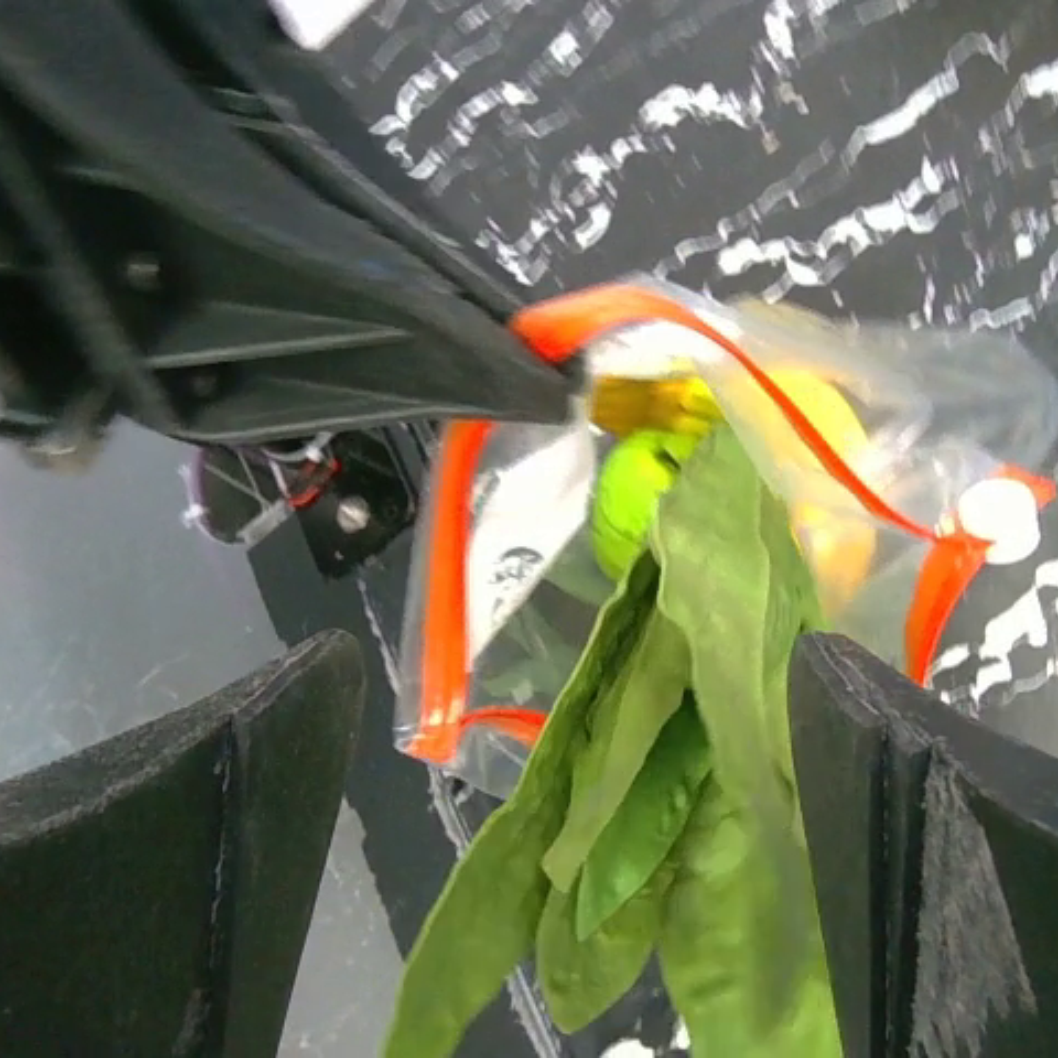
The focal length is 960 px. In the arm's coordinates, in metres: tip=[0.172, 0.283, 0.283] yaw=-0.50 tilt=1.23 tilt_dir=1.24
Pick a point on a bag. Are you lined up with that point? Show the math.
Bag: pixel (743, 369)
Spot straight below the gripper: (881, 768)
Error right in the image ≈ 0.022 m (measured in the arm's xy plane; from this camera angle, the point appears left of the landing spot)
Error up in the image ≈ 0.056 m
Image right, in the arm's axes = (cos(yaw), sin(yaw)) = (cos(-0.50), sin(-0.50)) = (0.878, -0.479)
Image up, in the arm's axes = (-sin(yaw), cos(yaw)) = (0.479, 0.878)
Move = error right × image right + error up × image up = 0.022 × (0.878, -0.479) + 0.056 × (0.479, 0.878) = (0.046, 0.039) m
Target = tip + move = (0.172, 0.283) + (0.046, 0.039) = (0.218, 0.322) m
Length of the move = √(0.046² + 0.039²) = 0.060 m
Lined up (within 0.02 m)? 0.060 ≥ 0.02, so no
